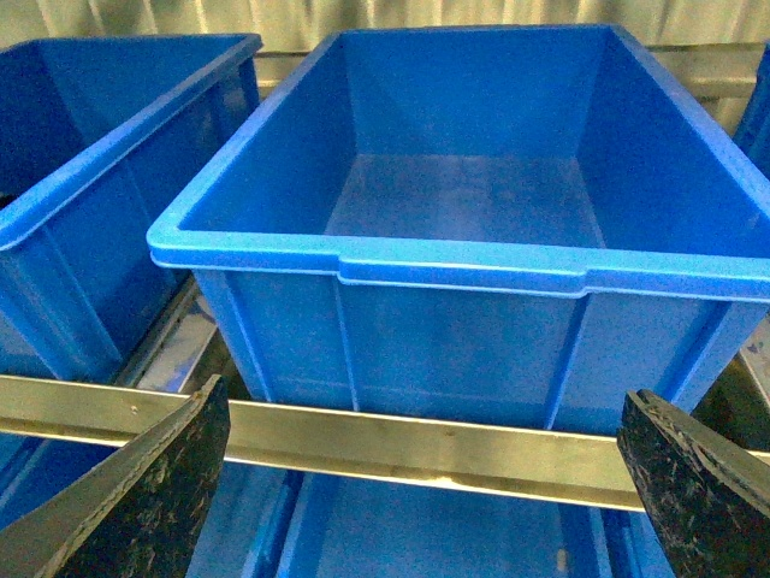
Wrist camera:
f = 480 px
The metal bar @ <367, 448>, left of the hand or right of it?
I'm going with left.

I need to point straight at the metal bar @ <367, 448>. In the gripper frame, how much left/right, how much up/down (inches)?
It's 0.9 in left and 8.0 in down in the gripper's frame.

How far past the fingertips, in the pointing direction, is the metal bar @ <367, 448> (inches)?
Roughly 6.7 in.

